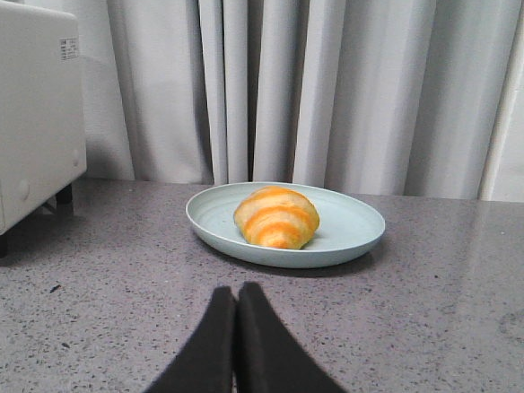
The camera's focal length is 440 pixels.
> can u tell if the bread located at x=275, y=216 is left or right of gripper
Pretty sure it's right.
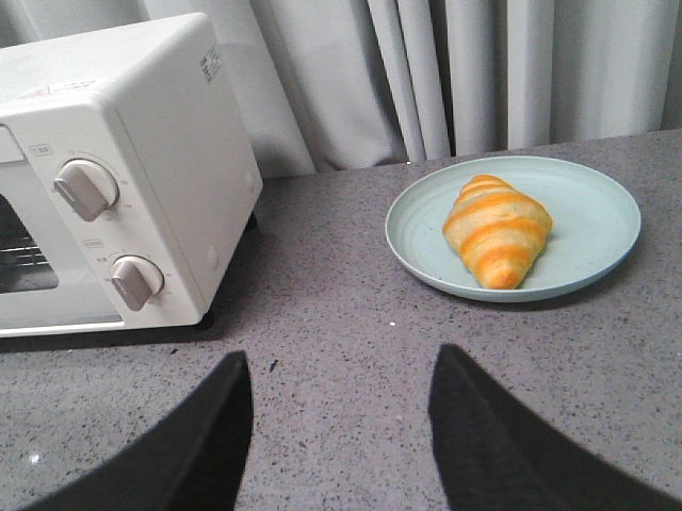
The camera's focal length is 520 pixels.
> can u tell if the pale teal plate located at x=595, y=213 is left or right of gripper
Pretty sure it's right.
